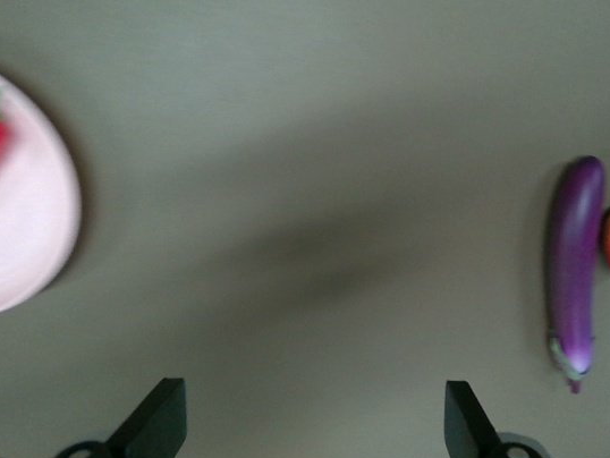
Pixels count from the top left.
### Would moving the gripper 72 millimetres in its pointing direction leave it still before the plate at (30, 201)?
yes

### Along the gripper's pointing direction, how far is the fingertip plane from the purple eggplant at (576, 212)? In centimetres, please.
It's 22.2 centimetres.

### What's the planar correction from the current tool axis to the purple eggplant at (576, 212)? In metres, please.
Shift 0.212 metres right and 0.052 metres up.

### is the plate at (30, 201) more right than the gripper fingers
no

